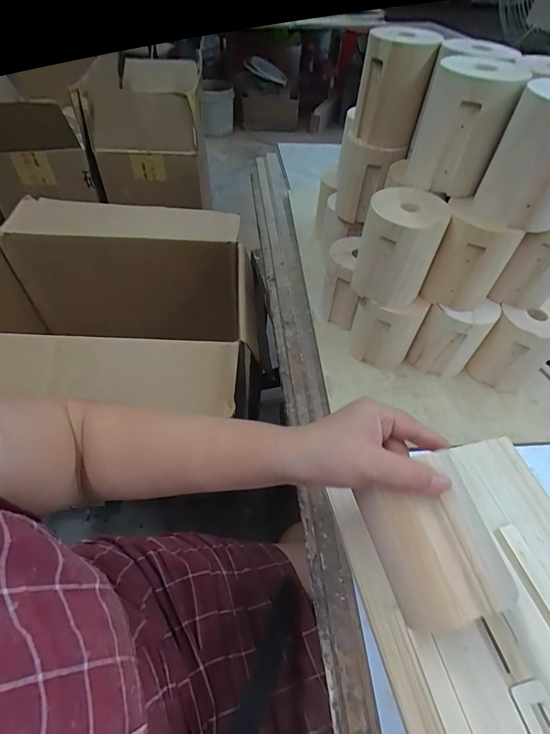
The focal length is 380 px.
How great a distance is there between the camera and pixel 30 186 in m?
0.973

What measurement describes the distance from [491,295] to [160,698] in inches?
19.47

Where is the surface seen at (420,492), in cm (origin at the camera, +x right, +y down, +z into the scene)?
(9.6, 8.2, 24.8)

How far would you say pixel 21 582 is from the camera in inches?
6.85

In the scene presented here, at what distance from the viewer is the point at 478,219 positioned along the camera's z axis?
364 millimetres

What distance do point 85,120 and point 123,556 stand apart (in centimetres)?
119.5

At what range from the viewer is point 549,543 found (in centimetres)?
34.0

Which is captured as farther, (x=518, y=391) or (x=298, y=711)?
(x=518, y=391)

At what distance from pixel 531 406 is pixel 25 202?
94.9cm

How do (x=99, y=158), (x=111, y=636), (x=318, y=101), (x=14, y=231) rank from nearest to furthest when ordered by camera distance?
(x=111, y=636) < (x=14, y=231) < (x=99, y=158) < (x=318, y=101)

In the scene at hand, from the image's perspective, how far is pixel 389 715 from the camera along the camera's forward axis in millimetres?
289

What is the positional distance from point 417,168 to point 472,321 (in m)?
0.176

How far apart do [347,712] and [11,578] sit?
0.284m

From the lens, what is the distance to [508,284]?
0.419 m

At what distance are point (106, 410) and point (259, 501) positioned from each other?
2.600ft

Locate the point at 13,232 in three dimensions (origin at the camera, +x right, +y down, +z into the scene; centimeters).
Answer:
(-48.1, -24.6, 69.3)

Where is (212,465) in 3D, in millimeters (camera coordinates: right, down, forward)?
(-46, 72, 277)

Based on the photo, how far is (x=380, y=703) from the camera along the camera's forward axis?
29.4cm

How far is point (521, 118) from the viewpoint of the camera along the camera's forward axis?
31.9 cm

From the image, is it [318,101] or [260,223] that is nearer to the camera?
[260,223]

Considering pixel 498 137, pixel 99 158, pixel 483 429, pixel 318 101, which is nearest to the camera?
pixel 498 137

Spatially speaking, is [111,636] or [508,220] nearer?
[111,636]

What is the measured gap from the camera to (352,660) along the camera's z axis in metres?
0.321
